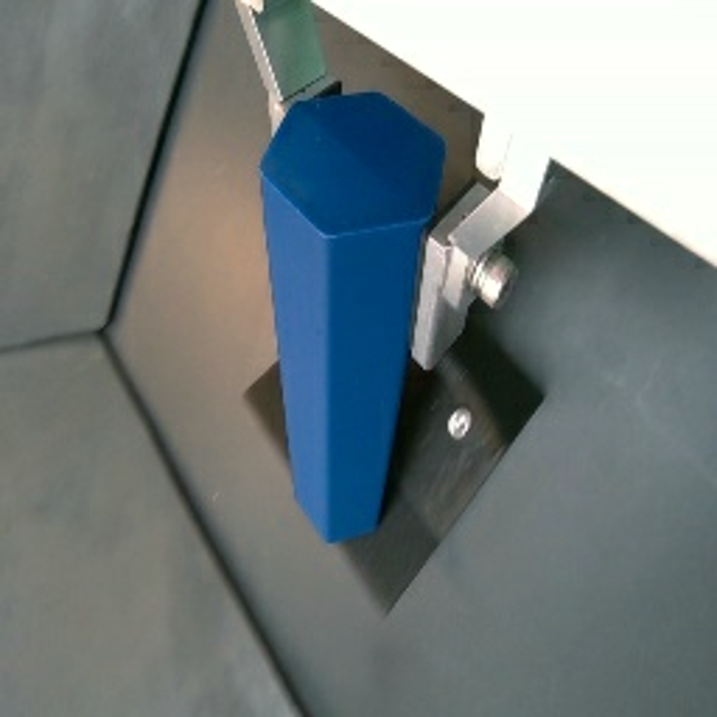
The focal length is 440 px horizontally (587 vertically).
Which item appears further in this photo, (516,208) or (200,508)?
(200,508)

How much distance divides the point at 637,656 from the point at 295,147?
0.211 meters

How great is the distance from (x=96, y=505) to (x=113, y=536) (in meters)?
0.025

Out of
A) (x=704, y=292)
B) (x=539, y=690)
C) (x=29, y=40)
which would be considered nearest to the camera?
(x=704, y=292)

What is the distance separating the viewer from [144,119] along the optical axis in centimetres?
31.6

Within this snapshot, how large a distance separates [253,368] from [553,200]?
0.650ft

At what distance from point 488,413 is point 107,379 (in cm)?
34.7

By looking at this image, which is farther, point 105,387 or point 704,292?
point 105,387

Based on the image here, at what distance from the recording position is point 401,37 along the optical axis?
7.9 cm

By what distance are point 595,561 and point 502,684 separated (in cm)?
7.1

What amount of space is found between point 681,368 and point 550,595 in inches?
3.77

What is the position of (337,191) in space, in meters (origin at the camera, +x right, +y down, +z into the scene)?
(-0.003, -0.031, 0.108)

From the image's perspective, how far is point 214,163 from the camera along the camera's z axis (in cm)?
30.4

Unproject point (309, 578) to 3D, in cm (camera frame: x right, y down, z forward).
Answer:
(-2.7, 10.9, 28.8)

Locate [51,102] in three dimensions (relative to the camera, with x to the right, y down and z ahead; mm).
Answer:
(-213, -137, 308)

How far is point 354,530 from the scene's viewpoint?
214 millimetres

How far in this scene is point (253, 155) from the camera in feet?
0.931

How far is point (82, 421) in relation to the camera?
1.198 feet

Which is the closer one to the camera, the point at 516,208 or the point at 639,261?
the point at 516,208

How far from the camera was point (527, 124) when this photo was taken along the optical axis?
0.069 m

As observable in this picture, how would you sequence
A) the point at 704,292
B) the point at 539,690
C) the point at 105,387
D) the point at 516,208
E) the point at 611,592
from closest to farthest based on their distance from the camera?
the point at 516,208
the point at 704,292
the point at 611,592
the point at 539,690
the point at 105,387

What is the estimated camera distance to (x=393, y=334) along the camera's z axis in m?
0.130

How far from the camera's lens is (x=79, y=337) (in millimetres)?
394
